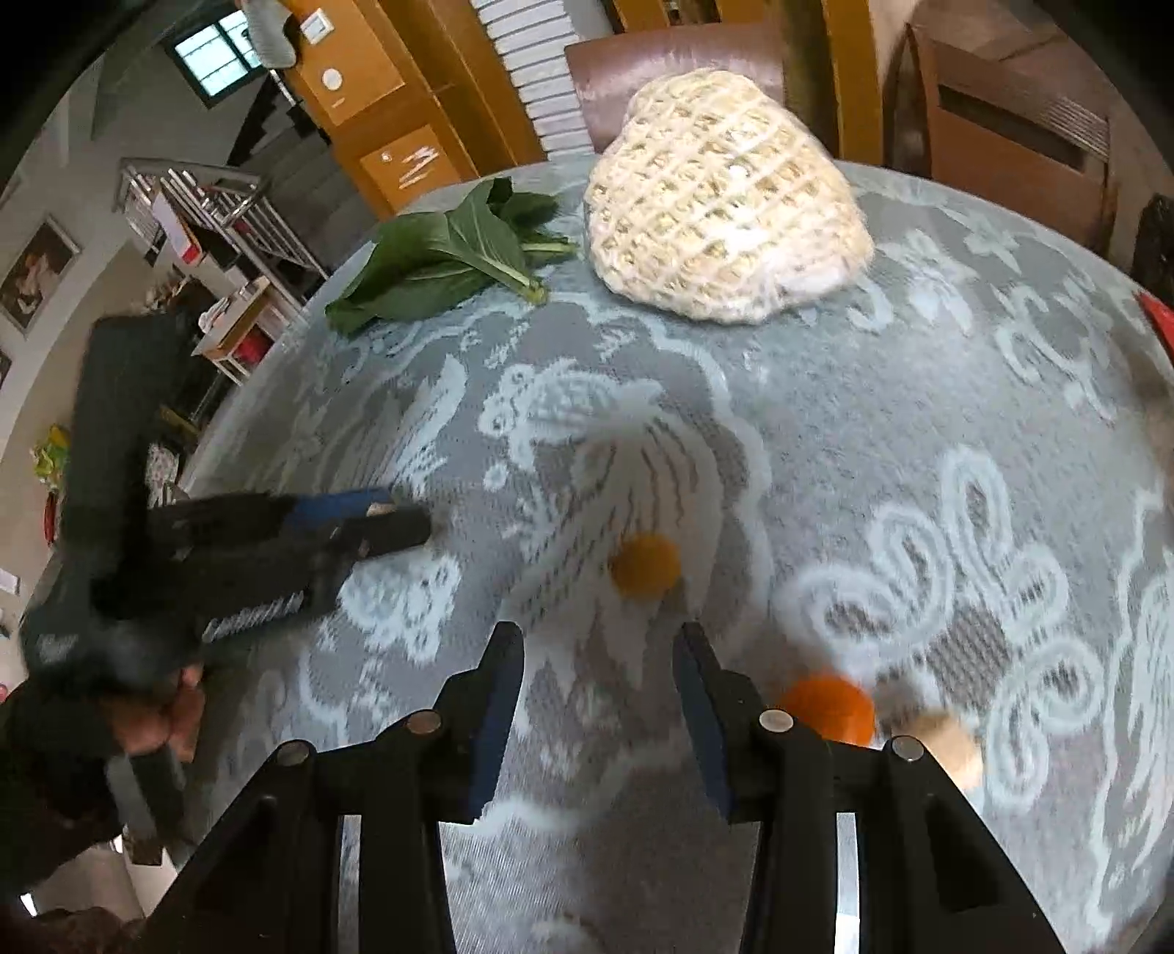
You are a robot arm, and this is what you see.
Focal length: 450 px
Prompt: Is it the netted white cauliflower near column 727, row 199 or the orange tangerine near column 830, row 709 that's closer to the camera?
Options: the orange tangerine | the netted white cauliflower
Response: the orange tangerine

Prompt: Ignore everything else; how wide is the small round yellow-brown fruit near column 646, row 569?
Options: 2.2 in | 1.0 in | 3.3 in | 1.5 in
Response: 1.0 in

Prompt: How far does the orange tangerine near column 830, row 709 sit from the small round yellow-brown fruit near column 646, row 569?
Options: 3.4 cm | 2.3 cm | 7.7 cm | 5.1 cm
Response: 7.7 cm

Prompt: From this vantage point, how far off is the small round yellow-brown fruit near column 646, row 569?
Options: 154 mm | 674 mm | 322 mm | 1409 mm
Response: 154 mm

